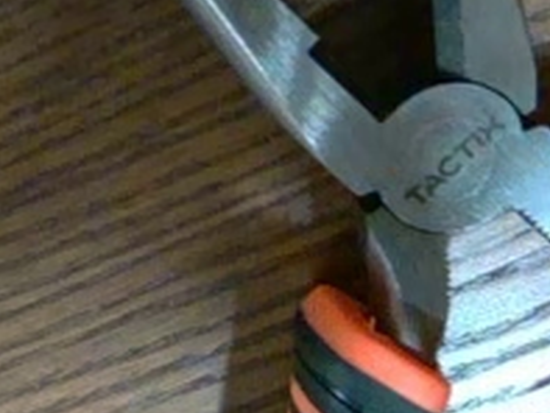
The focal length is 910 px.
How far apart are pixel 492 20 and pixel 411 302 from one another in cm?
3.1

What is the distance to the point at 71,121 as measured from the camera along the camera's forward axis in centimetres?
10.4

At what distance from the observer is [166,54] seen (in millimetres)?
103

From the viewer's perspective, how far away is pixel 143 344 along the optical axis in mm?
114

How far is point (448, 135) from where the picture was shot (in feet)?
0.319

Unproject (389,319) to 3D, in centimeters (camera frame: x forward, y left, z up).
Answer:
(10.4, -1.2, -1.3)

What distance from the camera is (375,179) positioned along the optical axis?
0.320ft

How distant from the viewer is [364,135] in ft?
0.315

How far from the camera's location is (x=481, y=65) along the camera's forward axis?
0.316 feet

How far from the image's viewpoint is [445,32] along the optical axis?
0.313ft

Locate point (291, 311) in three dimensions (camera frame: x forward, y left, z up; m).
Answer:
(0.116, -0.002, -0.013)

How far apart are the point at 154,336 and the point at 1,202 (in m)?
0.026

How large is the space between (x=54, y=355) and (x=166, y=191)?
2.6 centimetres

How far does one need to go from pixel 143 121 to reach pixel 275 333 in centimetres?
3.2

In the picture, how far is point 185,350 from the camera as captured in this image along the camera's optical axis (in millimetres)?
115

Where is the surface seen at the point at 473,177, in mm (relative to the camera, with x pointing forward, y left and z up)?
(99, -20, 3)

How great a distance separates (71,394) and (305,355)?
3.2cm
